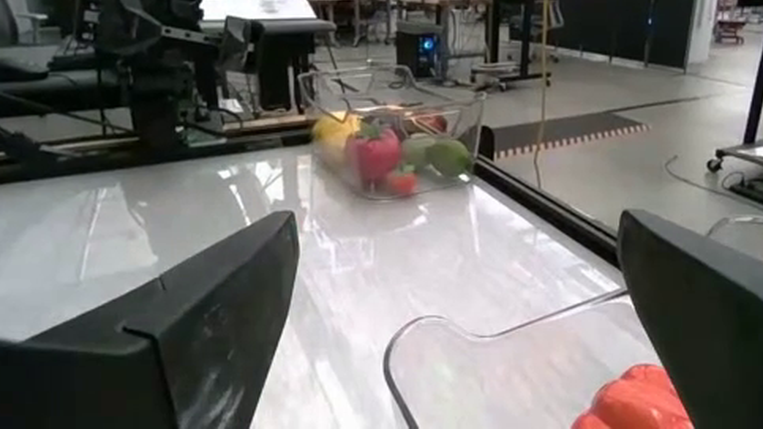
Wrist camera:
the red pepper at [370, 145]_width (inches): 2.3
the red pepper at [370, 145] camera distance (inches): 22.5
